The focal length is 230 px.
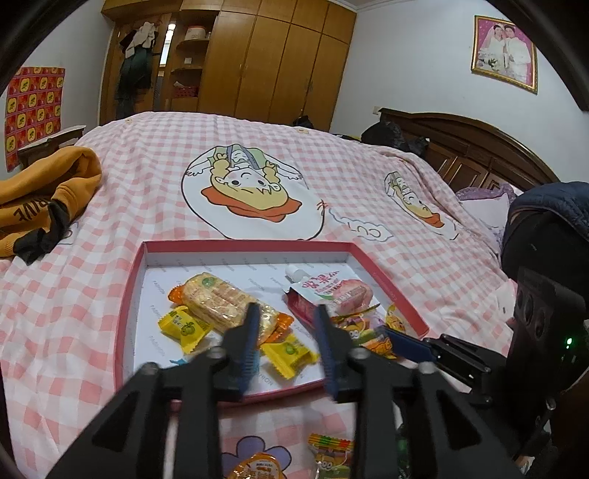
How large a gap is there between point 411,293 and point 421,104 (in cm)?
186.7

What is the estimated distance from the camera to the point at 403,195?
2.249ft

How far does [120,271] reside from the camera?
0.191 meters

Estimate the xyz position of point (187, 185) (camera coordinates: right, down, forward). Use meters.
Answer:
(-0.181, -0.124, 0.381)

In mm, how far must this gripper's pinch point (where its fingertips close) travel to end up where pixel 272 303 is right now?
102

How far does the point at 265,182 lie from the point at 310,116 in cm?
248.2

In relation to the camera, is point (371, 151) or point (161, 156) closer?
point (161, 156)

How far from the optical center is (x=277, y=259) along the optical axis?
28.7 centimetres

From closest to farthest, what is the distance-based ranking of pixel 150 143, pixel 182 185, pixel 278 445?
pixel 278 445
pixel 182 185
pixel 150 143

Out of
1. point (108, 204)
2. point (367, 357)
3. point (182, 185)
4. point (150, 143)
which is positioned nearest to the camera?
point (367, 357)

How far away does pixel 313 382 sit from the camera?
13.1 centimetres

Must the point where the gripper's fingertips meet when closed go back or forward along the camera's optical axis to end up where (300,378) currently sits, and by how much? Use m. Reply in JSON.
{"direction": "forward", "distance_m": 0.032}

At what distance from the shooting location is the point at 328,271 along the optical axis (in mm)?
301

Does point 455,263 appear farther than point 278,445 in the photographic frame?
Yes

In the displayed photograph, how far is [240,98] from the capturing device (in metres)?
2.031

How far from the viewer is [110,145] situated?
1.214ft

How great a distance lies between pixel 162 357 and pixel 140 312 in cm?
5.5

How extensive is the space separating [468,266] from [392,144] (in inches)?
36.58

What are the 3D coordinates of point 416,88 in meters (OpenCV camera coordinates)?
(1.112, -1.374, 1.275)

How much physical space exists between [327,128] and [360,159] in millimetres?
2311

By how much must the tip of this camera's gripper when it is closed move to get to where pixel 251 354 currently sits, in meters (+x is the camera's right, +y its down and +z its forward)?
(-0.013, 0.006, -0.047)

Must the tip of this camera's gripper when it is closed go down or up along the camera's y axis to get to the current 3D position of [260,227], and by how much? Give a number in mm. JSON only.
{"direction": "up", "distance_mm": 72}

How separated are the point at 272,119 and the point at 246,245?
8.353 ft

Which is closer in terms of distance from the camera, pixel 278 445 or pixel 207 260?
pixel 278 445

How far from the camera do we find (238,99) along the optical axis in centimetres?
203.0

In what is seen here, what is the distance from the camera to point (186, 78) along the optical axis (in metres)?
1.926

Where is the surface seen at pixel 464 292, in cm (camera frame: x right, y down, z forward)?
(34.0, 7.5, 32.1)
